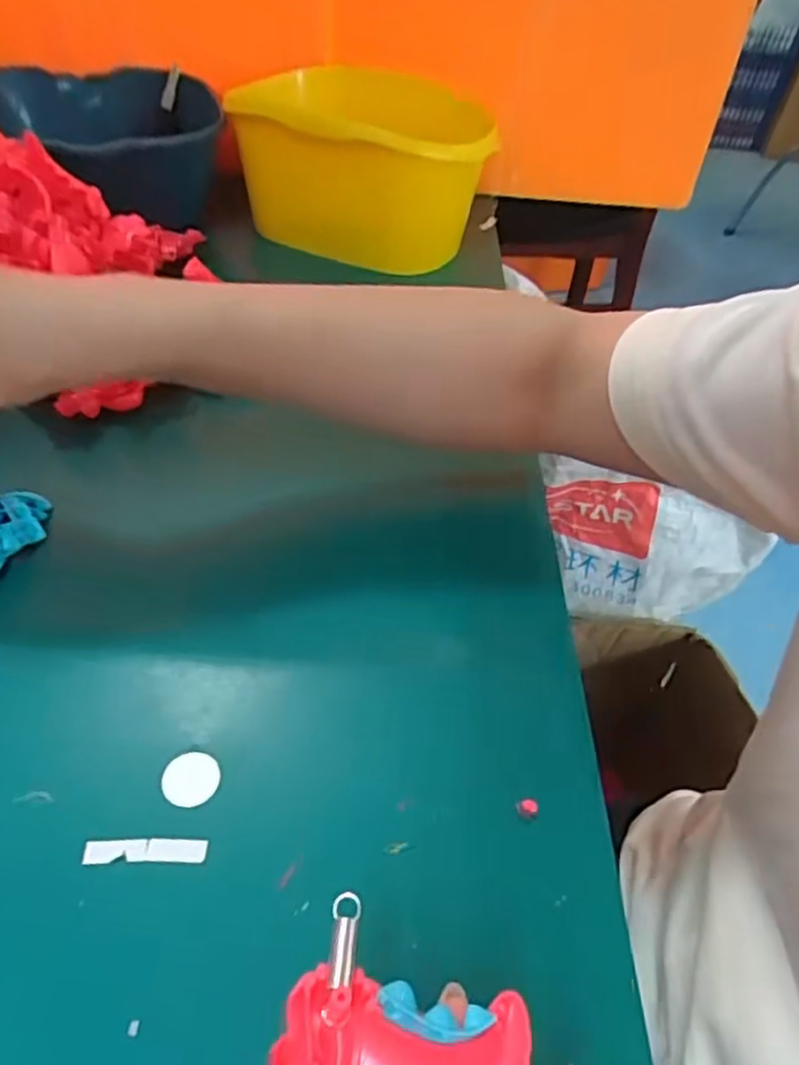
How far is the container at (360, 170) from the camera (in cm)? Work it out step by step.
Opposite edges: (236, 142), (497, 142)
Real size ≈ 22.1 cm
Size in pixels = 497 - 236 = 261 px
Focal length ≈ 680 px
Distance = focal length · real size / size in pixels = 680 · 22.1 / 261 = 57.6 cm
